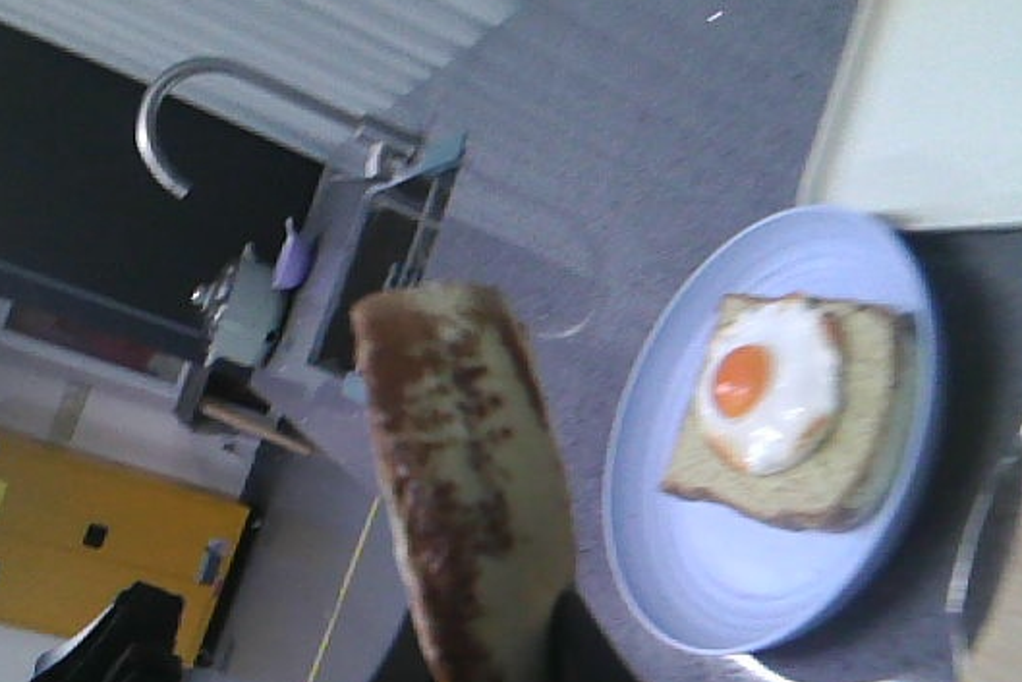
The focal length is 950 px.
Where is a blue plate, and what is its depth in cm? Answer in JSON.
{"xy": [721, 582], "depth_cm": 47.2}
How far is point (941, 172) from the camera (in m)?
0.43
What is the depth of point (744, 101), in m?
0.62
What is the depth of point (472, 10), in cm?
121.8
